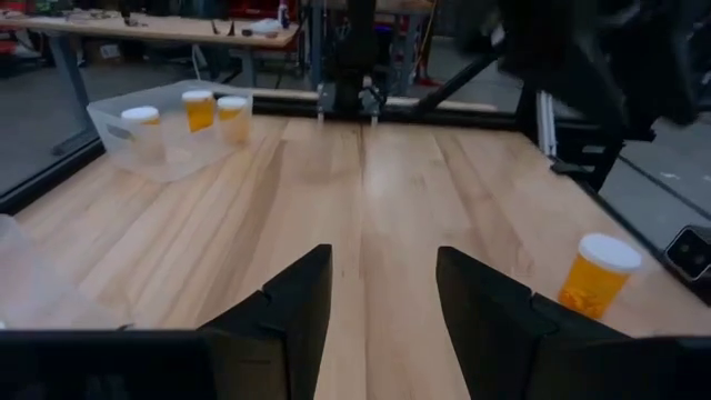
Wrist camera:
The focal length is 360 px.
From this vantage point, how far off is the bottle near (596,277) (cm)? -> 30.6 cm.
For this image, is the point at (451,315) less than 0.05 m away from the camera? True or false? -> False.
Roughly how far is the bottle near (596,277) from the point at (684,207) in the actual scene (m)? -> 2.784 m.
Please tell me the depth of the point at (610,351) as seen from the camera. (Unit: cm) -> 4.4 cm.
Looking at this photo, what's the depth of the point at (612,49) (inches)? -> 10.0 in.
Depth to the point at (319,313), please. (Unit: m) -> 0.086 m.
